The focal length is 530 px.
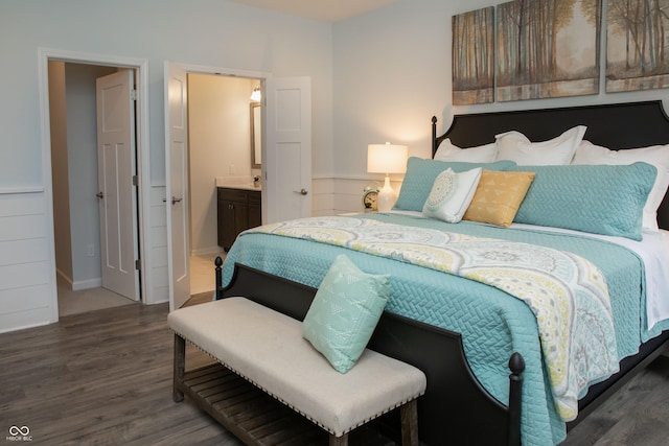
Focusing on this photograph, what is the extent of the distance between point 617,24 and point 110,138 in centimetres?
391

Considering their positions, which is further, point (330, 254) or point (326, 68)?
point (326, 68)

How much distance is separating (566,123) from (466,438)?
246cm

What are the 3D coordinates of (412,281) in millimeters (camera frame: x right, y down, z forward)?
(306, 230, 2088)

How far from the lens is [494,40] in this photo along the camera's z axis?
396 centimetres

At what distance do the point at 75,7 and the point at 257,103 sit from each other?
103 inches

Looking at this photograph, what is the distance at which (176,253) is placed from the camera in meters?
4.16

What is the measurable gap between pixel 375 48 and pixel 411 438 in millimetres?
3811

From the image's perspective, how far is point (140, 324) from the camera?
151 inches

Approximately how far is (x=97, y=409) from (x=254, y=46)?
340 centimetres

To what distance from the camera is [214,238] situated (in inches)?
252

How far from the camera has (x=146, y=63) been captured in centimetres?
415

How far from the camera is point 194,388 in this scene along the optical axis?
2.52m

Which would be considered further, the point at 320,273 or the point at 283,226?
the point at 283,226

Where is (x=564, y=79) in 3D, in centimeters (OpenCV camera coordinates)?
(156, -97, 360)

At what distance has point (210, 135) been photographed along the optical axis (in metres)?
6.17

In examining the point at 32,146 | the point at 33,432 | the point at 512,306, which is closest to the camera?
the point at 512,306

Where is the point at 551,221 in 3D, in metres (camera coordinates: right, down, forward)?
(1.19, -0.01, 2.90)

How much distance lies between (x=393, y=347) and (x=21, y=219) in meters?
2.90

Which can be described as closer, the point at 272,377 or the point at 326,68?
the point at 272,377

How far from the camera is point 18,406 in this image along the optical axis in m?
2.59

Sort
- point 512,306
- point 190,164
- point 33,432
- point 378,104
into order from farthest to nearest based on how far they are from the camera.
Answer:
1. point 190,164
2. point 378,104
3. point 33,432
4. point 512,306

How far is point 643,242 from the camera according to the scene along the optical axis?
8.68 ft
